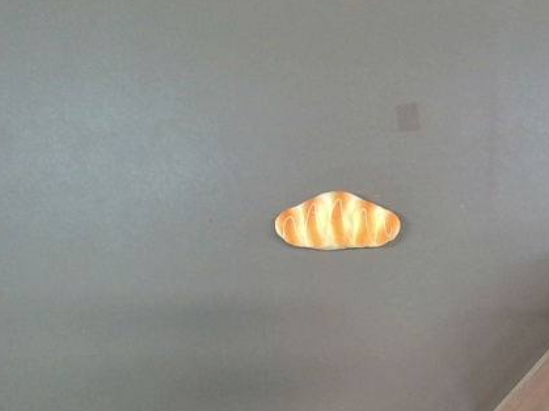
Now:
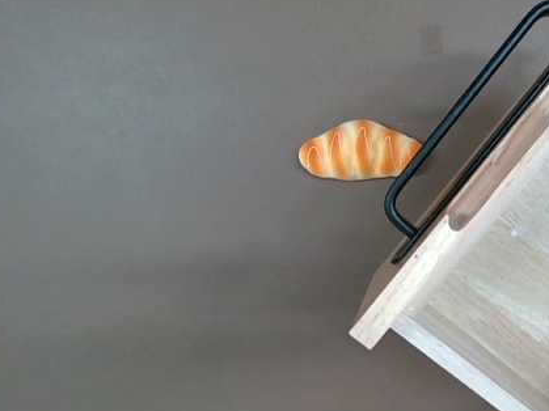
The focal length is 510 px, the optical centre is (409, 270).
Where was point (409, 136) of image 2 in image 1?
[385, 208]
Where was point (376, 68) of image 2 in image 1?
[354, 142]
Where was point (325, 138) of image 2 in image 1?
[302, 208]
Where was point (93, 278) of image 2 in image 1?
[60, 341]
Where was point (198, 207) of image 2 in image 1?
[172, 272]
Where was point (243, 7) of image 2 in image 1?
[226, 82]
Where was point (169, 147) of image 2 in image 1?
[147, 212]
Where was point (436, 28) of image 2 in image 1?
[413, 106]
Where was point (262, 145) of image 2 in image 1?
[240, 213]
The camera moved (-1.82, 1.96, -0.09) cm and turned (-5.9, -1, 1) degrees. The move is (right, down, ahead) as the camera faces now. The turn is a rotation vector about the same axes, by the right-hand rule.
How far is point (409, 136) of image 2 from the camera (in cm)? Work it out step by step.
Match in image 1: (385, 208)
Lens distortion: small
With the camera's turn undone = (385, 208) rotated by (5.9, 1, -1) degrees = (392, 154)
Shift in y = 154 - 136 = 18 px
Pixels from centre = 154 - 270 = -116 px
Depth = (focal length × move down - pixels from centre × move ahead) / shift = (510 × 1.96 - (-116) × (-0.09)) / 18 = (999.6 - 10.44) / 18 = 989.16 / 18 = 55.0 cm
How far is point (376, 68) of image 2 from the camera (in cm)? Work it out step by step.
Match in image 1: (354, 142)
Lens distortion: small
With the camera's turn undone = (354, 142) rotated by (5.9, 1, -1) degrees = (359, 86)
Shift in y = 86 - 68 = 18 px
Pixels from centre = 86 - 270 = -184 px
Depth = (focal length × move down - pixels from centre × move ahead) / shift = (510 × 1.96 - (-184) × (-0.09)) / 18 = (999.6 - 16.56) / 18 = 983.04 / 18 = 54.6 cm
